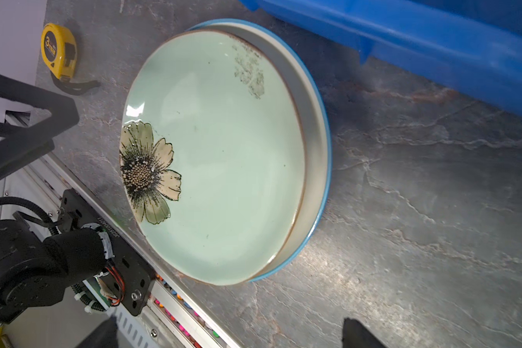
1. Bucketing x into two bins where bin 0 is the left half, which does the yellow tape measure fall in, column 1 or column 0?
Column 0
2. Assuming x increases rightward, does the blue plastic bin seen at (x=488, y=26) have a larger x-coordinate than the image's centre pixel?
Yes
